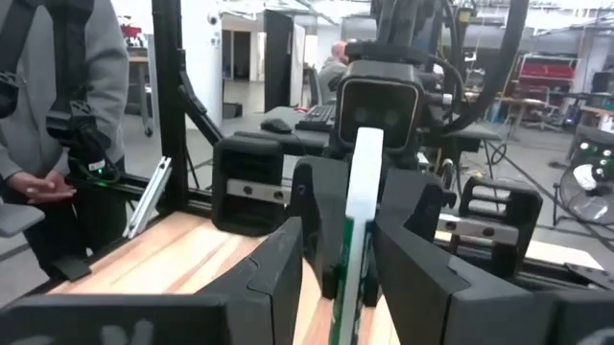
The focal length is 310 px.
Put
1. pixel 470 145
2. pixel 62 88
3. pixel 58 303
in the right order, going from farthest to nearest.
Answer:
pixel 470 145 > pixel 62 88 > pixel 58 303

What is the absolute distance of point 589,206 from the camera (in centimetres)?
250.1

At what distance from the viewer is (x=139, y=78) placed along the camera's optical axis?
3.662 metres

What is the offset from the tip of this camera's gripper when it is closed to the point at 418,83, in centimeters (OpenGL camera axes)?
(5.0, 6.8, -6.1)

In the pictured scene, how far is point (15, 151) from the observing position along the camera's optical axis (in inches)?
26.18

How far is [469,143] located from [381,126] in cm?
85.7

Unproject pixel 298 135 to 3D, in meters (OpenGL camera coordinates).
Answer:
(-0.028, 0.122, -0.985)

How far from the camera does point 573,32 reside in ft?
13.295

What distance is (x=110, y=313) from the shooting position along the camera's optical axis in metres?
0.036

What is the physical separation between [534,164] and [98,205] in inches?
171.65

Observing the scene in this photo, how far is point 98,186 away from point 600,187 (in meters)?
3.315

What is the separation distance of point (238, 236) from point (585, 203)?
3.106m

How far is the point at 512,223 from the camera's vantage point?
0.168 metres

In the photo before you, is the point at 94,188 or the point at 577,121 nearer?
the point at 94,188

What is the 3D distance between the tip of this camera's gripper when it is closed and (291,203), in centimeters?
7.2

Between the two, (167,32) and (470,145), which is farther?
(470,145)

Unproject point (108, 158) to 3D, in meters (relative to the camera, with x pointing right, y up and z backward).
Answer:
(-0.451, 0.035, -0.702)

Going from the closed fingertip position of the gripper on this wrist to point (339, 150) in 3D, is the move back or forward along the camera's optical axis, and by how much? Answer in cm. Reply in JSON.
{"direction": "forward", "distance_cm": 8.8}

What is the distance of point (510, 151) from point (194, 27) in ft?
14.321

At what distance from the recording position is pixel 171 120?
1.770ft

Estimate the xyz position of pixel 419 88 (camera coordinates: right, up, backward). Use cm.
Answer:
(6.1, 4.7, -17.0)

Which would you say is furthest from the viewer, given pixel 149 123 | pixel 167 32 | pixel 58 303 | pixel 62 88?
pixel 149 123

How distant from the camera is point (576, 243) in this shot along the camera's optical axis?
2268mm

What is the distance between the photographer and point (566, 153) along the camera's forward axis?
13.194ft

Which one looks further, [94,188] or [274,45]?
[274,45]

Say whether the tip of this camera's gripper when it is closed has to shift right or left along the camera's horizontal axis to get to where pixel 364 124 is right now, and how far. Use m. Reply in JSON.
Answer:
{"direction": "right", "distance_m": 0.023}

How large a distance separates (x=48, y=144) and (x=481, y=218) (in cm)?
83.0
